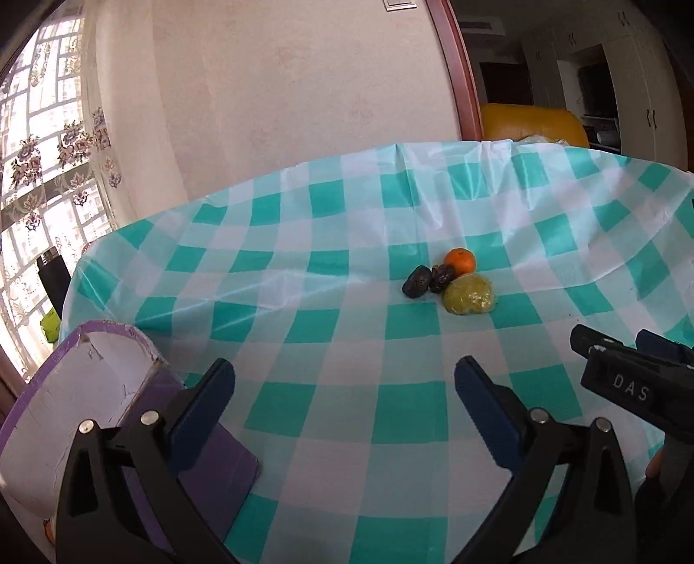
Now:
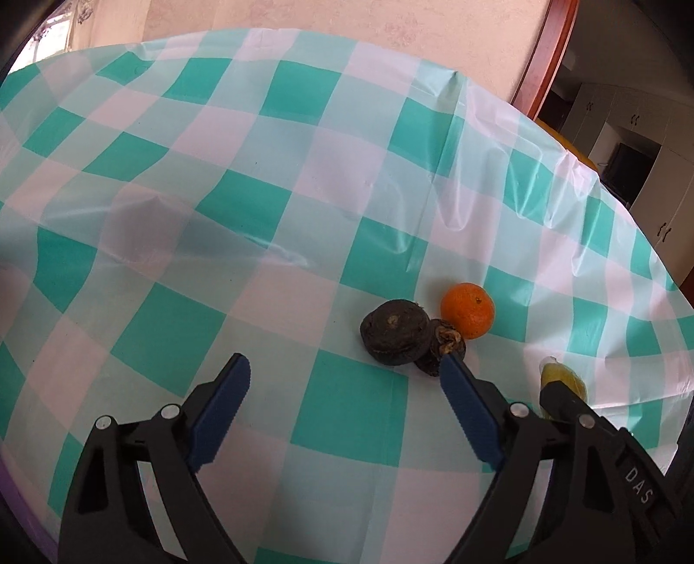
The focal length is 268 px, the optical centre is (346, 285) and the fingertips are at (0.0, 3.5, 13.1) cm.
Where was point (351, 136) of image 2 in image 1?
[365, 210]
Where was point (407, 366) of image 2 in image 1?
[430, 295]
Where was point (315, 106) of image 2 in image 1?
[340, 202]
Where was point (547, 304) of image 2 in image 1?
[516, 237]
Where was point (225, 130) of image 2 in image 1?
[299, 232]
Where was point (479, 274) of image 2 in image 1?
[461, 243]
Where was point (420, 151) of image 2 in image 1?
[400, 199]
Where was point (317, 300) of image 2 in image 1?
[381, 289]
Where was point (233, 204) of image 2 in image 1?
[322, 265]
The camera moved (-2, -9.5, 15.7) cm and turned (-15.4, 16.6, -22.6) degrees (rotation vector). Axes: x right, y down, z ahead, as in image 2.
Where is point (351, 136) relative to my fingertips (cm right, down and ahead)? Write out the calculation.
In image 1: (365, 210)
Lens distortion: too large to triangulate
Depth: about 18.5 cm
Right of the camera: about 0.5 cm
Down from the camera: about -11.5 cm
Offset = (right, down, depth) - fingertips = (0.5, -11.5, 18.5) - (0.0, 3.5, 13.1) = (0.5, -15.0, 5.4) cm
Between the fingers? no
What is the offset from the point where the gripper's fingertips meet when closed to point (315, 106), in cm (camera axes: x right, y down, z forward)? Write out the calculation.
In image 1: (340, 202)
Lens distortion: too large to triangulate
Depth: about 17.9 cm
Right of the camera: about -2.4 cm
Down from the camera: about -14.4 cm
Offset = (right, down, depth) - fingertips = (-2.4, -14.4, 17.9) - (0.0, 3.5, 13.1) = (-2.4, -17.9, 4.8) cm
Between the fingers? no
